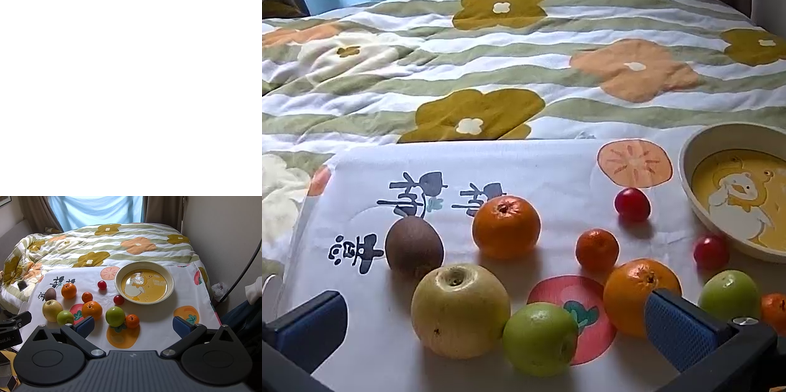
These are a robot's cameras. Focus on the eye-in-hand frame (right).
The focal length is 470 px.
<question>Can you tell how far the flowered quilt at (478, 57) is from the camera? In cm, please. Round it. Digits only.</question>
<answer>107</answer>
<question>Could a parallel gripper set to 3 centimetres close around the yellow-green pear at (460, 310)?</question>
<answer>No</answer>
<question>At what distance from the camera does the small green apple at (541, 338) appear? In cm, please. Round it. Digits only.</question>
<answer>30</answer>
